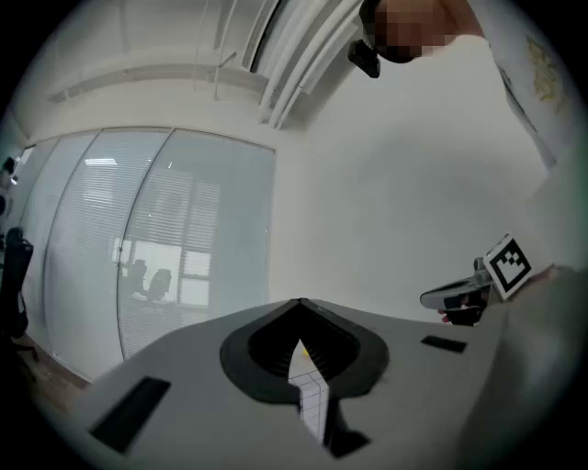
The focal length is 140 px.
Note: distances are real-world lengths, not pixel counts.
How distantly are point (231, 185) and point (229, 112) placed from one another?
1.027 metres

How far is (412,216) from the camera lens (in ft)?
1.392

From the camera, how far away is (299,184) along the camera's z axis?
1304 mm

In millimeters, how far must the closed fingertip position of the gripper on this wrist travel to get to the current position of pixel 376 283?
552

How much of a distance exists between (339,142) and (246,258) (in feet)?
3.483

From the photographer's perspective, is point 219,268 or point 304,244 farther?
point 304,244

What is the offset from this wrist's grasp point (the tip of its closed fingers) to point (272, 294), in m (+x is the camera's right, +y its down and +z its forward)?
(-0.173, 0.385, 0.824)

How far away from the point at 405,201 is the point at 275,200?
929 millimetres

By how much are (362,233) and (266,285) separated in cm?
71.5

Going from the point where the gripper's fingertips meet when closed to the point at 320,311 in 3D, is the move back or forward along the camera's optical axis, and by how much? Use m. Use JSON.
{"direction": "back", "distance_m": 0.028}

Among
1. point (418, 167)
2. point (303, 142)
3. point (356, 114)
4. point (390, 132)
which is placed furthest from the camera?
point (303, 142)

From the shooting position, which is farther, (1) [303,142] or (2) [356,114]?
(1) [303,142]

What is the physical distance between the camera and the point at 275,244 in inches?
41.13

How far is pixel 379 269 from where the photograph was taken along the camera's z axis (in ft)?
1.704

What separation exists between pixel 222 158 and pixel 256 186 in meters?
0.405

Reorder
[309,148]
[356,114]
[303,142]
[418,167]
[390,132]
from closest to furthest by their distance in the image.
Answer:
[418,167] → [390,132] → [356,114] → [309,148] → [303,142]

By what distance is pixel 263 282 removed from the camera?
94.3cm

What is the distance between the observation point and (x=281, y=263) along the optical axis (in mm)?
1024

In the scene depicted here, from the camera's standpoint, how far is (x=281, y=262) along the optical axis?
1.027 metres

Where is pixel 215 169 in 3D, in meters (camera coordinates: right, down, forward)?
(-0.654, -0.522, 0.983)

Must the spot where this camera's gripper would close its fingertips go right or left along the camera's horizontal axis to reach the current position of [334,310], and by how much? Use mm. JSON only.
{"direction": "right", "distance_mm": 18}

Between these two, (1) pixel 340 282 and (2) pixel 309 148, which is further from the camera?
(2) pixel 309 148

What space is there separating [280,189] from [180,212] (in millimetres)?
817

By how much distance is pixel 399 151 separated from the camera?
47.4 centimetres

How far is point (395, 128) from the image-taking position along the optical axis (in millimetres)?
477

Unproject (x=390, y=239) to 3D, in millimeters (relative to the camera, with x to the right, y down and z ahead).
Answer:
(385, 25, 496)

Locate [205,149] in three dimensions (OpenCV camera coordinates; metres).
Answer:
(-0.789, -0.736, 0.978)
